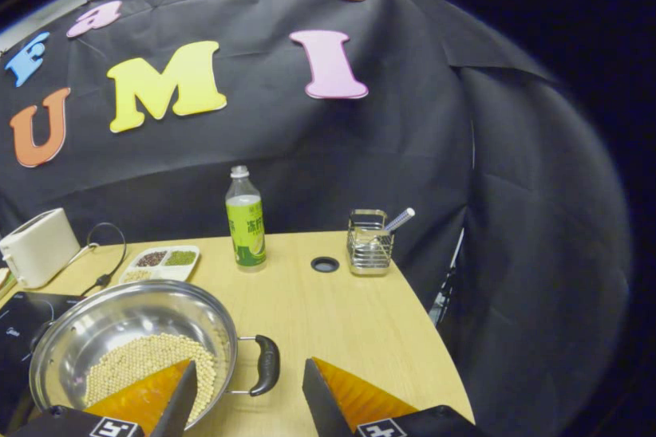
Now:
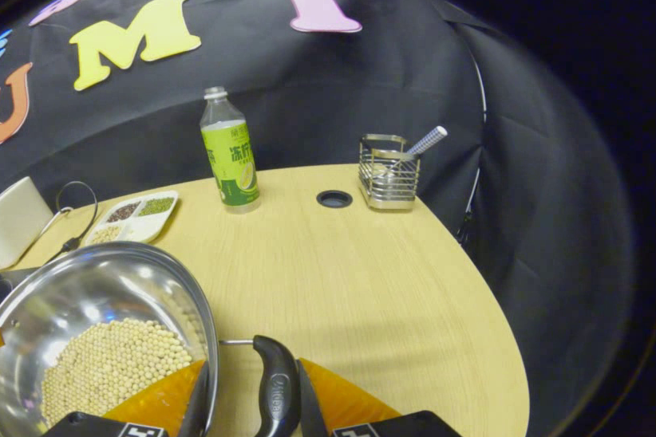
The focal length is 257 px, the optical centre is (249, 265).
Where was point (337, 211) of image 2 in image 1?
[326, 275]
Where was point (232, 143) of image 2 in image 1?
[249, 217]
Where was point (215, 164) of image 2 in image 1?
[234, 233]
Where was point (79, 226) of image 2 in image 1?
[108, 263]
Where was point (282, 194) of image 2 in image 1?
[284, 257]
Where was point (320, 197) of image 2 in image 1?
[314, 262]
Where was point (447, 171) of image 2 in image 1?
[433, 230]
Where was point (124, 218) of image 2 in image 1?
[152, 265]
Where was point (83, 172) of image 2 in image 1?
[112, 213]
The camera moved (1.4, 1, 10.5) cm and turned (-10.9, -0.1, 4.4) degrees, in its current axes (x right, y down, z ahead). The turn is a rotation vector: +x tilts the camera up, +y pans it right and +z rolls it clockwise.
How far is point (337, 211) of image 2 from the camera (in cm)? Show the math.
In image 1: (326, 275)
Lens distortion: too large to triangulate
Estimated depth ≈ 34.5 cm
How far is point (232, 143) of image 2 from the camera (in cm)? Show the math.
In image 1: (249, 217)
Lens distortion: too large to triangulate
Estimated depth ≈ 30.3 cm
